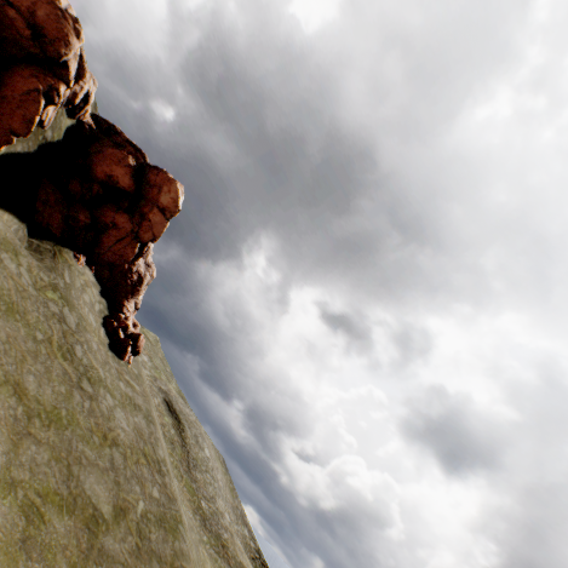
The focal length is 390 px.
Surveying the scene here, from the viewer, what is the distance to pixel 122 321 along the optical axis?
24049mm

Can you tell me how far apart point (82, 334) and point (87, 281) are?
4952 millimetres

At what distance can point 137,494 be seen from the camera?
16.4 metres

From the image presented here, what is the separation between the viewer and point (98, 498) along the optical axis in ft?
45.2

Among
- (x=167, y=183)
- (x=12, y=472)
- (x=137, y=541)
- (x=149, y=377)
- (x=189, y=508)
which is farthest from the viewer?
(x=149, y=377)

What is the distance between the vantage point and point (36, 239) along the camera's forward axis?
18907mm

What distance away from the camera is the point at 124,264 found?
2587 cm

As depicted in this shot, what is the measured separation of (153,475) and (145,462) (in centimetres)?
76

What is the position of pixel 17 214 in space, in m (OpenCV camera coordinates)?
(-12.40, -3.13, 17.59)

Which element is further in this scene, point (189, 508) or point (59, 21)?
point (189, 508)

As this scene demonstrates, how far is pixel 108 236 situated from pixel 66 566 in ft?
59.2

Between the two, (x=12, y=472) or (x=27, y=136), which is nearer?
(x=12, y=472)

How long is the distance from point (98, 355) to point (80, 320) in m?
2.02

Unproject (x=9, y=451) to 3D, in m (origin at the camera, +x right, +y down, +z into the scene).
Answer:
(-8.03, 4.87, 10.57)

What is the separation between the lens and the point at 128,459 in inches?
679

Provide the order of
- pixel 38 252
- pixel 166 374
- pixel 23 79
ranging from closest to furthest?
pixel 23 79 → pixel 38 252 → pixel 166 374

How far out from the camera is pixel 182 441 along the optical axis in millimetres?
41199

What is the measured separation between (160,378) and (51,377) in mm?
38117

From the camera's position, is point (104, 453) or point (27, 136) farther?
point (27, 136)

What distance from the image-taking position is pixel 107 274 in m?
25.0

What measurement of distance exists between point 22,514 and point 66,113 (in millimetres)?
20021

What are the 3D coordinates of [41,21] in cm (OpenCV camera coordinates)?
(-1004, -1071, 1625)

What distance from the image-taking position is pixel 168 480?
19878mm
